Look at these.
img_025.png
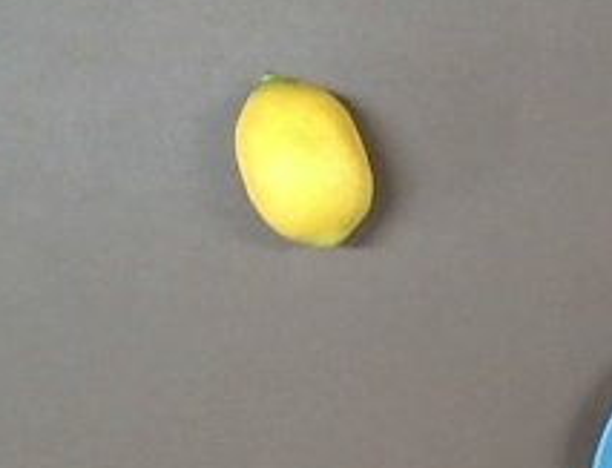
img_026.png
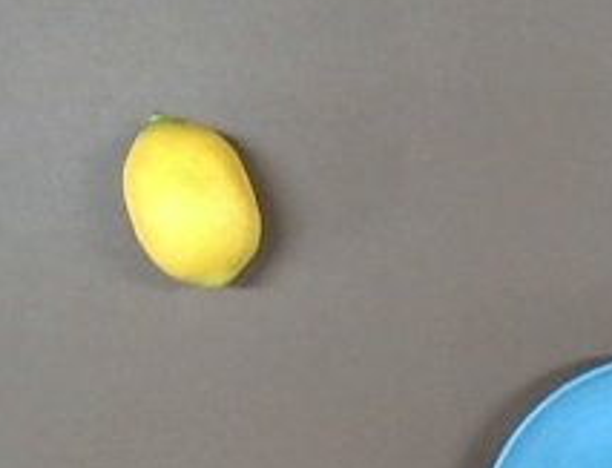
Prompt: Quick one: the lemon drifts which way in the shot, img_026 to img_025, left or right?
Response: right

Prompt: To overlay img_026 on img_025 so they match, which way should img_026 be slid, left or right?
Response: right

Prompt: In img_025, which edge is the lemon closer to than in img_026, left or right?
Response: right

